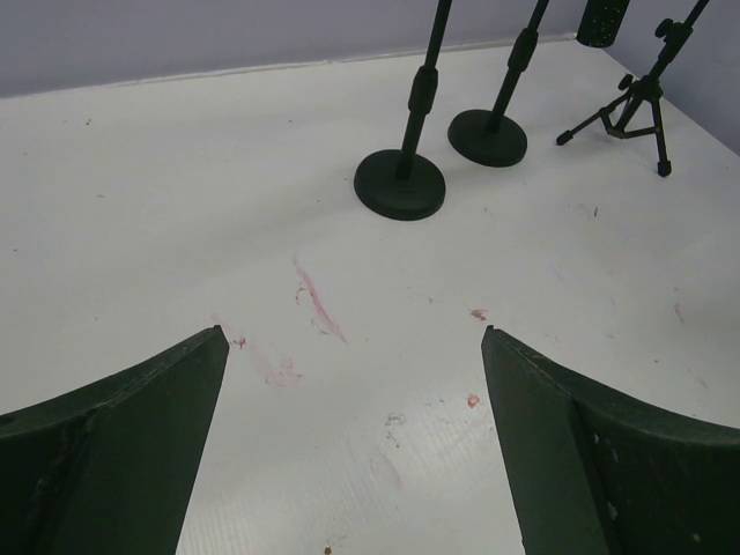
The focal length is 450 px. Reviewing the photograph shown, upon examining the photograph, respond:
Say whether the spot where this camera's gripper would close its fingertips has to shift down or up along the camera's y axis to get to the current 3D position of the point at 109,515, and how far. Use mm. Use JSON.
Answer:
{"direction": "down", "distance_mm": 24}

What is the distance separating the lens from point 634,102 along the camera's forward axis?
0.610m

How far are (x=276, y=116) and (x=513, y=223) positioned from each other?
0.335m

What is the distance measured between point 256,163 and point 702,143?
680mm

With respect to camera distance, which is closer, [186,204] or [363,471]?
[363,471]

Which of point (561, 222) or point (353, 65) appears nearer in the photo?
point (561, 222)

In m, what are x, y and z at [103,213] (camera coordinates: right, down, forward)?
(-0.277, -0.072, 0.461)

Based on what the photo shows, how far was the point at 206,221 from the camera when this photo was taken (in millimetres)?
472

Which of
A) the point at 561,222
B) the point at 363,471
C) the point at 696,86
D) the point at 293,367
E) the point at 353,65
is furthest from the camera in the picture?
the point at 696,86

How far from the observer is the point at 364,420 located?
0.372m

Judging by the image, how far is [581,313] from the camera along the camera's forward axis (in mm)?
468

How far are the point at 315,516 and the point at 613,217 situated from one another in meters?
0.489

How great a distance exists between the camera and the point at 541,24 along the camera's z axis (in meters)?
0.842

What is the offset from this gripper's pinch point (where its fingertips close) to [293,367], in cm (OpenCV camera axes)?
(-6.3, 5.4, 24.2)

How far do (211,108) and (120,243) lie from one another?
0.785 ft

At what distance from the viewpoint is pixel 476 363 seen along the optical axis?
41.8 cm

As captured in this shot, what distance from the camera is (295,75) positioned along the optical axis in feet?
2.152

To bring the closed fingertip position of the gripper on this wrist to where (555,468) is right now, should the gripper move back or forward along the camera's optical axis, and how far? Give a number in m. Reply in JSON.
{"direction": "back", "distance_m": 0.057}

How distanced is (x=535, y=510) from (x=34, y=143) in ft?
2.026

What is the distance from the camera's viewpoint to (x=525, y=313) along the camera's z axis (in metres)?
0.459

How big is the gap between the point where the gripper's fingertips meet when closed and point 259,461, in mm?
240

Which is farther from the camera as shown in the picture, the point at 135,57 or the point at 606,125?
the point at 606,125

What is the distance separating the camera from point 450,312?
1.466ft

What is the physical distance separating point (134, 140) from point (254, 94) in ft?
0.569

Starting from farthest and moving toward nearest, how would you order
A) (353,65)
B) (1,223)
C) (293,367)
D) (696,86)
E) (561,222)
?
(696,86)
(353,65)
(561,222)
(1,223)
(293,367)

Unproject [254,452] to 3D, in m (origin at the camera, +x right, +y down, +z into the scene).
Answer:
(-0.091, 0.130, 0.346)

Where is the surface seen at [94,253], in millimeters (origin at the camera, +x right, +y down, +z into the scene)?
(-267, -28, 430)
